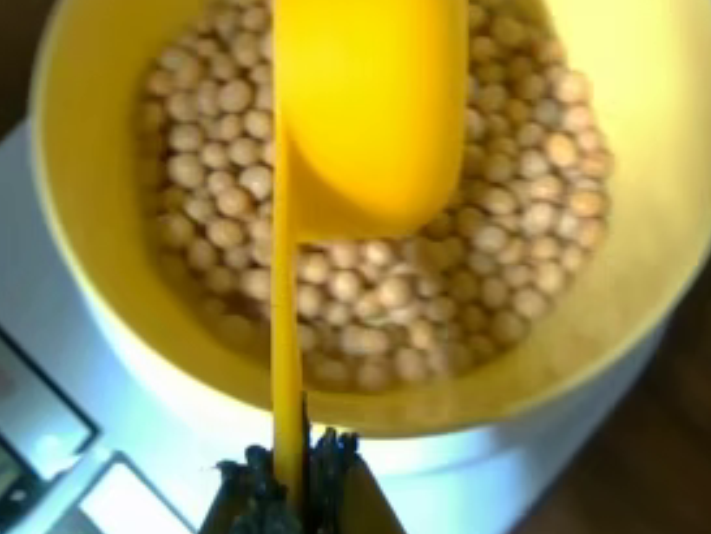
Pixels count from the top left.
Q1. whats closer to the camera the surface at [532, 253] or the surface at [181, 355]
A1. surface at [181, 355]

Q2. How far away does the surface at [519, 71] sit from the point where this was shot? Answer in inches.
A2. 7.0

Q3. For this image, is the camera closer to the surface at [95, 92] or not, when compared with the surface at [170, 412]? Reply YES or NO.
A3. YES

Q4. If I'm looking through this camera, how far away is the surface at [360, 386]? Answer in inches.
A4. 6.4

